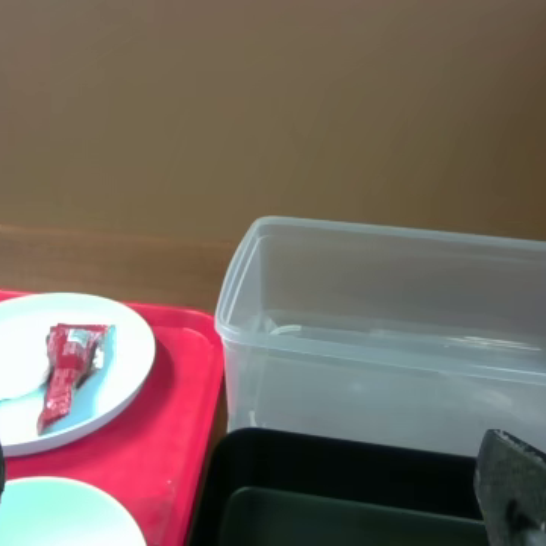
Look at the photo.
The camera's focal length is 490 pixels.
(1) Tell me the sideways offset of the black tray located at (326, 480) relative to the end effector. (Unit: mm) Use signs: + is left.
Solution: -52
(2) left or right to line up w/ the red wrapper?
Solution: left
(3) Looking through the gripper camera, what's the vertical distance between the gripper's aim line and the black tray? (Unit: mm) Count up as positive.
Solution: -165
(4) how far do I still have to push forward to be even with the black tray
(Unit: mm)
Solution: 145
